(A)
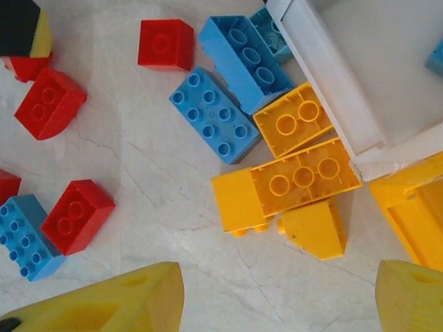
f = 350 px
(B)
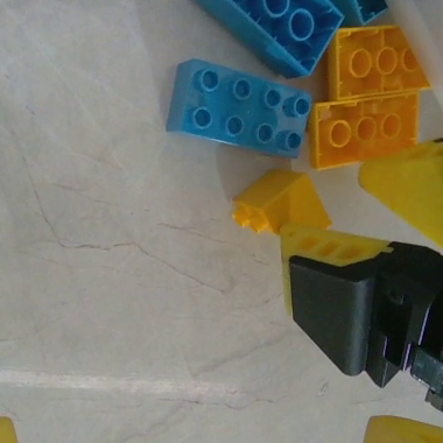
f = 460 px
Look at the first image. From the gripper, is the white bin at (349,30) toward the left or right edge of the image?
right
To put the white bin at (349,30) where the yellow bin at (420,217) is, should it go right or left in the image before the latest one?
right
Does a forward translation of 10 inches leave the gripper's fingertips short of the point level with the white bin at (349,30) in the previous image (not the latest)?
No.
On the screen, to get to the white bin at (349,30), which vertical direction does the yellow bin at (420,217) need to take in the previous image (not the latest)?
up
